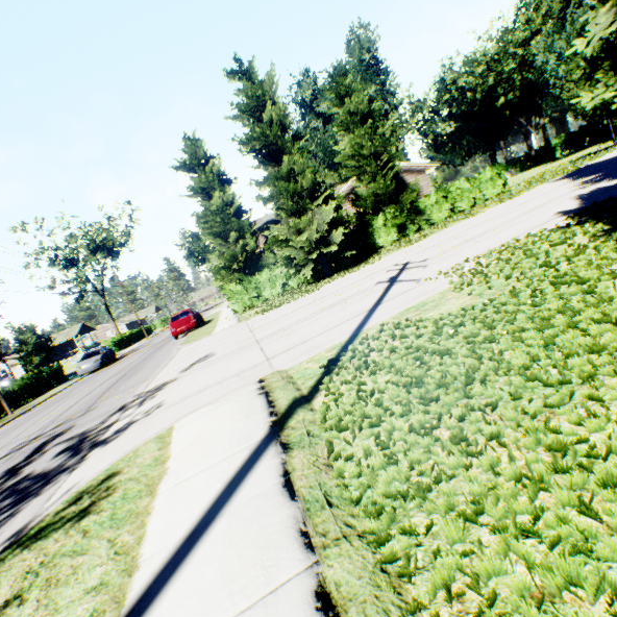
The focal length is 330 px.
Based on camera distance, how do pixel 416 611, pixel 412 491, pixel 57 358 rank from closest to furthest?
pixel 416 611, pixel 412 491, pixel 57 358

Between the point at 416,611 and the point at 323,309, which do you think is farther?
the point at 323,309

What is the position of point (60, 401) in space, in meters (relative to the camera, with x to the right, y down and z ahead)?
(-11.54, 4.35, 15.65)

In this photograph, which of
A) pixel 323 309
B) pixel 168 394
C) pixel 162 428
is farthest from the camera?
pixel 323 309

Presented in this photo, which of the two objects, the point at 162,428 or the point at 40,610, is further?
the point at 162,428

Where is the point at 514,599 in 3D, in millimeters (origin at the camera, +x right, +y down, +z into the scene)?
(797, 1128, 1304)

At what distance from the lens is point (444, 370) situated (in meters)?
3.26

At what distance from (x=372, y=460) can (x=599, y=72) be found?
12.1m

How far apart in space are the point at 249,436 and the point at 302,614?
2057mm

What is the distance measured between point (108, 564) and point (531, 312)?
4.44 metres

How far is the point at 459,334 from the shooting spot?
3993 mm

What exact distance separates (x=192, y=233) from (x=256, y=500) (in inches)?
2020

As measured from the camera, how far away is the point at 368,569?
162 cm

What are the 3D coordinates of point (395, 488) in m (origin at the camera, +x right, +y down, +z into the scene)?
(0.53, 1.10, 2.05)

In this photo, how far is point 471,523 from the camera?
1.70 m

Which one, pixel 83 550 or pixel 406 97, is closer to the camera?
pixel 83 550

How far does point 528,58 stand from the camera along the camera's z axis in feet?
141

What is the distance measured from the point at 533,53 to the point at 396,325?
199 feet

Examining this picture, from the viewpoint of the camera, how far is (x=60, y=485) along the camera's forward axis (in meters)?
4.72

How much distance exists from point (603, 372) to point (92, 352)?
103ft

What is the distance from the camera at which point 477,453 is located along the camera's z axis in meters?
2.11

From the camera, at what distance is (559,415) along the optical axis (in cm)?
213

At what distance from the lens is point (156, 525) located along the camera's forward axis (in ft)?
8.74
